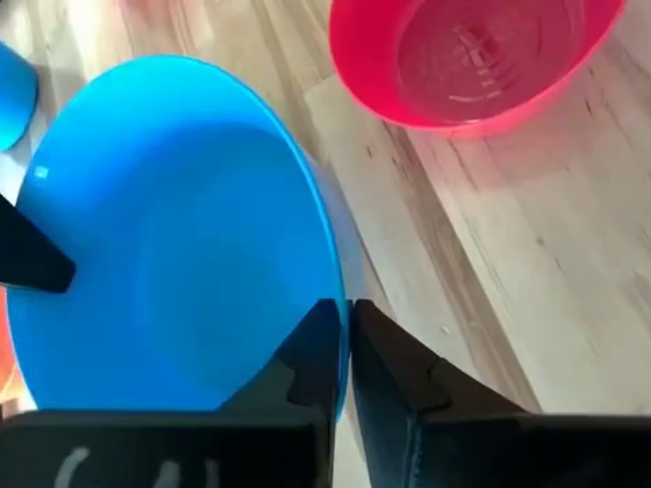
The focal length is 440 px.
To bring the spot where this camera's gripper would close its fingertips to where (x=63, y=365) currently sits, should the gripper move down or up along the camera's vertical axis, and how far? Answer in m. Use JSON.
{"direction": "down", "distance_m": 0.020}

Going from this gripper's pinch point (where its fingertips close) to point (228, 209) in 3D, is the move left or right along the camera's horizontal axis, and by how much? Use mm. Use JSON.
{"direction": "left", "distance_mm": 39}

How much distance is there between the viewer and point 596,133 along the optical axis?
0.609 ft

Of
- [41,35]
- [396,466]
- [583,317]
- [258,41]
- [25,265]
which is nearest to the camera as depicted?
[396,466]

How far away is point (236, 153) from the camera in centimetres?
14.3

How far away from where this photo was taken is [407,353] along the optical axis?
7.6cm

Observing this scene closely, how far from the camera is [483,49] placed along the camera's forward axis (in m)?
0.21

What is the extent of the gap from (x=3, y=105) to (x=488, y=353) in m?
0.44

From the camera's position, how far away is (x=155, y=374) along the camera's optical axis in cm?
15.1

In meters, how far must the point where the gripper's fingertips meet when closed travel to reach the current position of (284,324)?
0.04

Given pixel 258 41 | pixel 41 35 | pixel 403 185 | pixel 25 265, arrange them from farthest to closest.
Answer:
pixel 41 35 > pixel 258 41 > pixel 403 185 > pixel 25 265

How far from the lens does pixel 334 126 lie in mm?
248

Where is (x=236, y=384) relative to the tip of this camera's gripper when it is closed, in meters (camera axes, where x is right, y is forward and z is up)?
(-0.036, 0.035, -0.027)

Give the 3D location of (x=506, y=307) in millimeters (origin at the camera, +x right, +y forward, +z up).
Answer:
(79, 193, -27)

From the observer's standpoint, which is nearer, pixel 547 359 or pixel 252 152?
pixel 252 152

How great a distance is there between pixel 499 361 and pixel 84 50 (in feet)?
1.35

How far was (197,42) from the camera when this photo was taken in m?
0.31

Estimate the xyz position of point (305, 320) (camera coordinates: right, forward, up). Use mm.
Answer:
(-4, 91, -16)

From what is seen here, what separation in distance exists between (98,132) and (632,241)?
0.652 ft

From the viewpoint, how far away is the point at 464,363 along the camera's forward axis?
0.20 metres

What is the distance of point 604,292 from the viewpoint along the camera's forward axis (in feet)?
0.58

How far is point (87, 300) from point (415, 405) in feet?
0.44

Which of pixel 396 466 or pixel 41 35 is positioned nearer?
pixel 396 466

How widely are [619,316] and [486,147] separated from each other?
0.09 metres

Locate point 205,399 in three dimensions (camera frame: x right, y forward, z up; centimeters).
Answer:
(-4.1, 14.6, -5.2)

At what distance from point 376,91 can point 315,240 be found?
0.11 m

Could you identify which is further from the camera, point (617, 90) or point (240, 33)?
point (240, 33)
